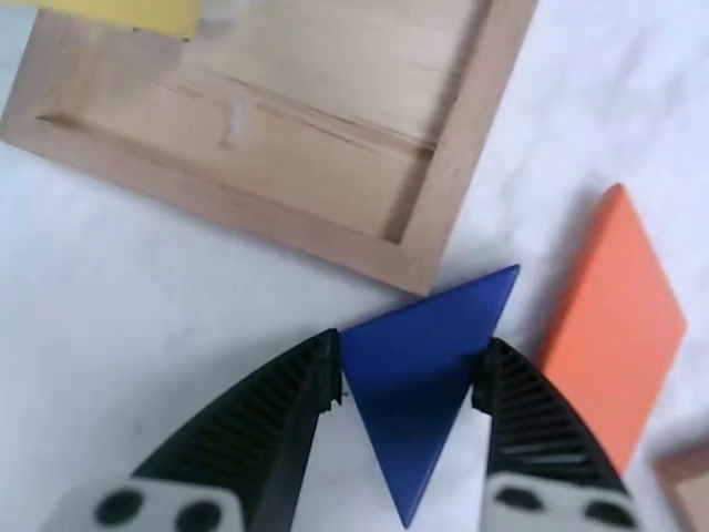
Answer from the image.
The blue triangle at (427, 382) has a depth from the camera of 11.4 cm.
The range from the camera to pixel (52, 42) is 12.2 cm.
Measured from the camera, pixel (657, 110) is 11.2 cm away.
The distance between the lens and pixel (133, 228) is 12.7 cm.
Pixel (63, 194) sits 12.7 cm from the camera.
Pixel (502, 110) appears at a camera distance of 11.6 cm.
